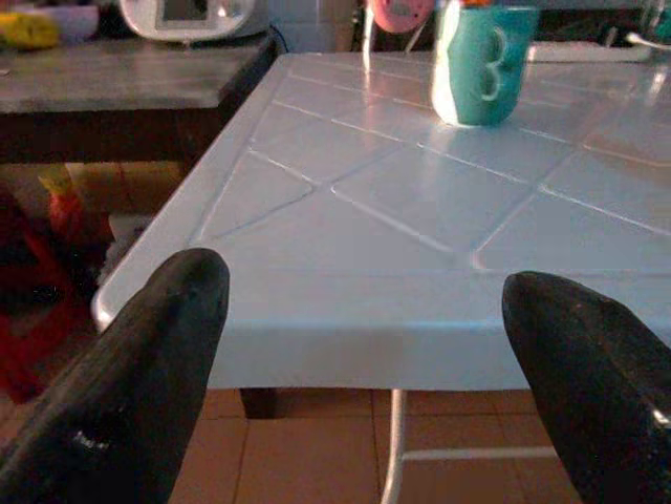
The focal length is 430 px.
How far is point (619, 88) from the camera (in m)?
0.497
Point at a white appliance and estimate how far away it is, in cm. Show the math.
Pixel: (187, 21)
Opposite edges: (126, 21), (267, 21)
Apparent size = 267 - 126 = 141 px
Real size ~ 27.7 cm
Distance = focal length * real size / apparent size = 430 * 27.7 / 141 = 84.5 cm
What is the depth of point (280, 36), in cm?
102.0
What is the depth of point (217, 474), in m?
0.856
